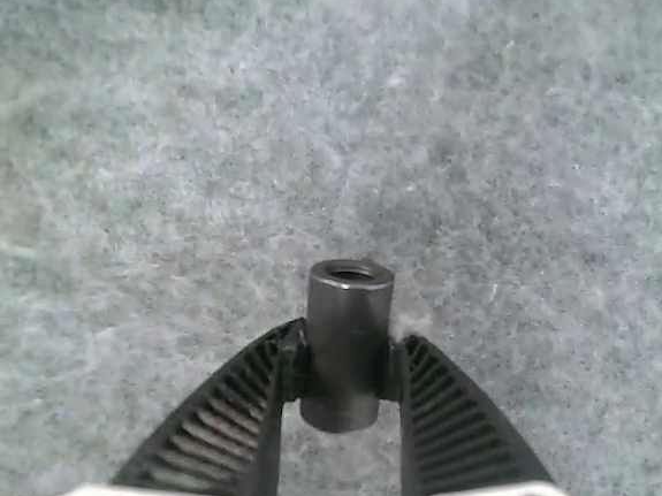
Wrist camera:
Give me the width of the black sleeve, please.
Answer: 1.9 cm.
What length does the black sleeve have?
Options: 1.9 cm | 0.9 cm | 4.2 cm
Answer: 4.2 cm
